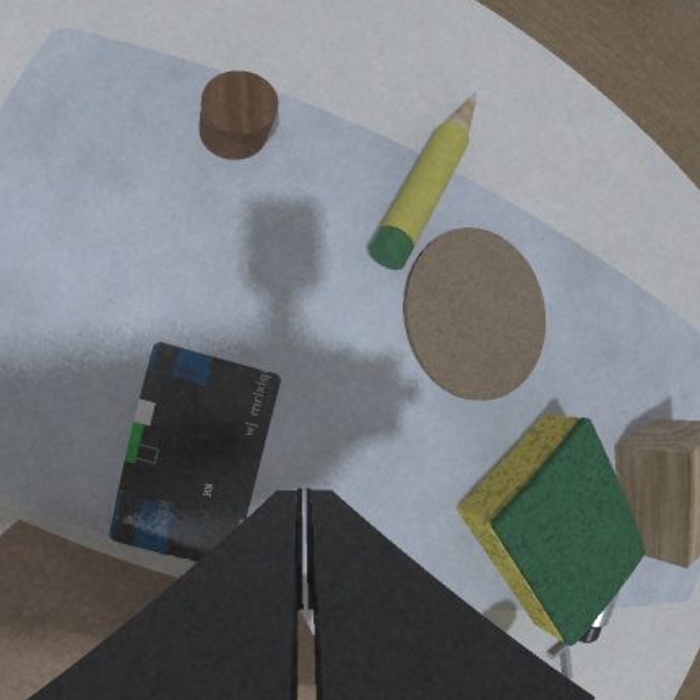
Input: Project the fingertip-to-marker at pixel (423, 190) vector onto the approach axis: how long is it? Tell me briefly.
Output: Still 11.2 cm.
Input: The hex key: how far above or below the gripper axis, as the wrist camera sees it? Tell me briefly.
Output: Roughly 18.5 cm down.
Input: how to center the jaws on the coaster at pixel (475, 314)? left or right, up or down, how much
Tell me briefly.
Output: Slide 8.3 cm to the right and 2.7 cm up.
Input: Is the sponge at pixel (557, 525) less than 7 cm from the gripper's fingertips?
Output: no
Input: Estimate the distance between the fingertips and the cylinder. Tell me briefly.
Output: My estimate: 14.8 cm.
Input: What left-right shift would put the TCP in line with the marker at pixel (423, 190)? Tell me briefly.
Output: Just about 5.4 cm to the right.
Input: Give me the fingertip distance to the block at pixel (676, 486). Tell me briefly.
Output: Something like 22.9 cm.
